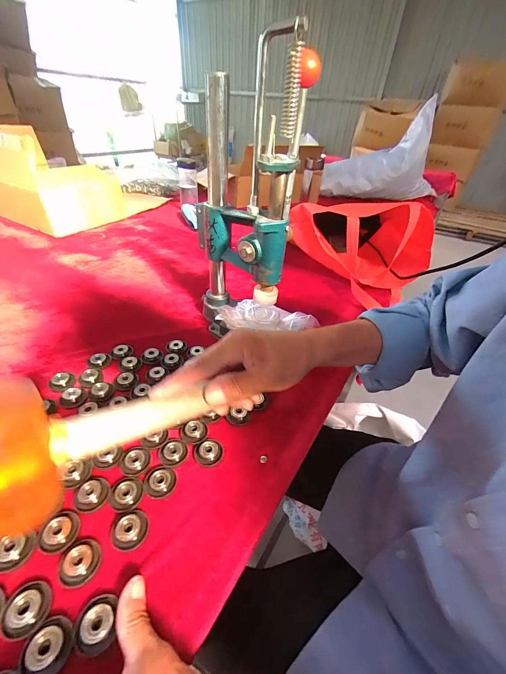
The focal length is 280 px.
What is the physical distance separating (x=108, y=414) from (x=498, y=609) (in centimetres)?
32.5

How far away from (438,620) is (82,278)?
0.792 metres

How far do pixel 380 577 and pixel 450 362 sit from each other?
0.271 meters

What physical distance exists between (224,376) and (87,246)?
0.722m

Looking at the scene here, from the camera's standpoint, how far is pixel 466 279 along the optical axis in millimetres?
342

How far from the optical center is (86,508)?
0.277m

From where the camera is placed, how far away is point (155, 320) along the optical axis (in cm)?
53.7

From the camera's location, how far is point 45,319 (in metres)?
0.511

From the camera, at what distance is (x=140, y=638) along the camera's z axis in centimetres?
19.8

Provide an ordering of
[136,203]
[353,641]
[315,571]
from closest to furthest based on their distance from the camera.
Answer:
[353,641] → [315,571] → [136,203]

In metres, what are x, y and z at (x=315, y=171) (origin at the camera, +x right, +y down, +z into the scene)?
(0.234, -0.618, 1.052)

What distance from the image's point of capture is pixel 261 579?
42.5 cm

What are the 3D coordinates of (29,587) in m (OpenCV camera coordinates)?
(-0.181, 0.204, 0.229)

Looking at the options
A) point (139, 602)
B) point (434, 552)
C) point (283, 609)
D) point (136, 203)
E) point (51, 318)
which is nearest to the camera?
point (139, 602)

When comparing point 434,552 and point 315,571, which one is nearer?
point 434,552

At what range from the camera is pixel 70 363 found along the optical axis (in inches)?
16.78

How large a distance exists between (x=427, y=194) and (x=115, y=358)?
73.55 inches

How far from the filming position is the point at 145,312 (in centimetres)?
55.4

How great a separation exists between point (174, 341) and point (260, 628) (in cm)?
41.2

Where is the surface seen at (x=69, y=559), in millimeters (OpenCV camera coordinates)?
(-156, 189, 239)

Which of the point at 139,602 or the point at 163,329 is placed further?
the point at 163,329

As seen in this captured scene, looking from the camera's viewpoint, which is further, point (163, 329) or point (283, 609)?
point (163, 329)

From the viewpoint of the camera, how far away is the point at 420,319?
1.139ft
